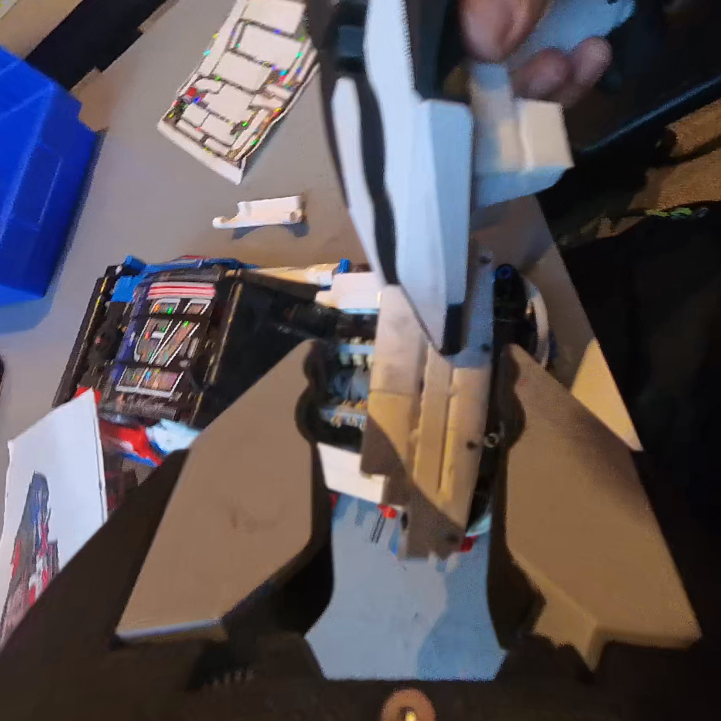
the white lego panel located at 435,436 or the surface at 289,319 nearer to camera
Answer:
the white lego panel located at 435,436
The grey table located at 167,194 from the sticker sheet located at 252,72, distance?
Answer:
12.0cm
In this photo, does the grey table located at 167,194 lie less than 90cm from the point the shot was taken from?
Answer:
yes
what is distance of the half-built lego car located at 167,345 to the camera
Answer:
23.0cm
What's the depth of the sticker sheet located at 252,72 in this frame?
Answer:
40.8cm
